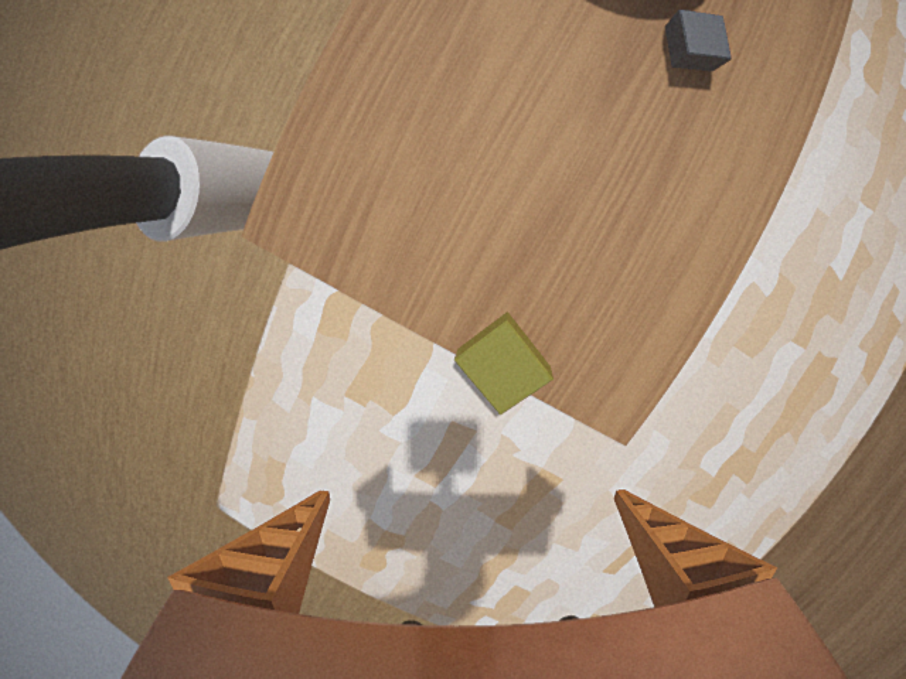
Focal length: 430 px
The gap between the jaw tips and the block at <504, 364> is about 15 centimeters.
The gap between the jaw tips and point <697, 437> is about 26 centimeters.
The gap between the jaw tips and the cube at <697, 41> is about 29 centimeters.
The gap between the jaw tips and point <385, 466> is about 23 centimeters.
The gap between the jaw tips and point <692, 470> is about 27 centimeters.
